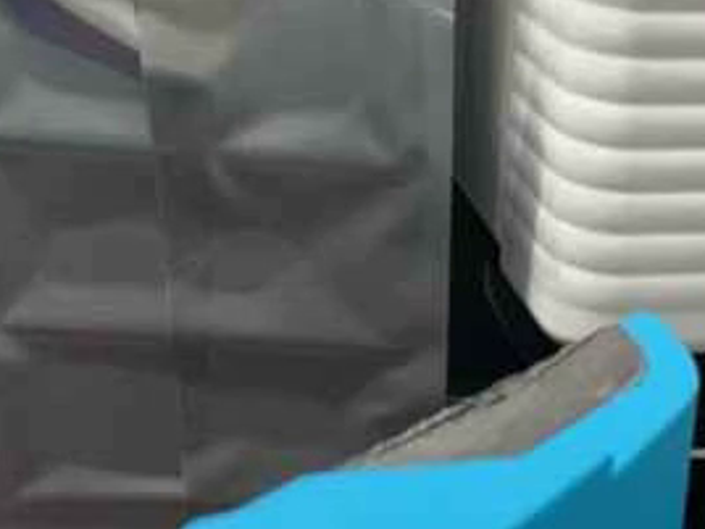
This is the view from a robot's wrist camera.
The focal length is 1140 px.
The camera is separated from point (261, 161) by 200 mm.
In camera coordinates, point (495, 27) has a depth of 218 mm.
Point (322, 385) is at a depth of 222 mm.
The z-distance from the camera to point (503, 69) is 213 mm.
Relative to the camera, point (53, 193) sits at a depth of 206 mm.
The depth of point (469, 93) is 242 mm.
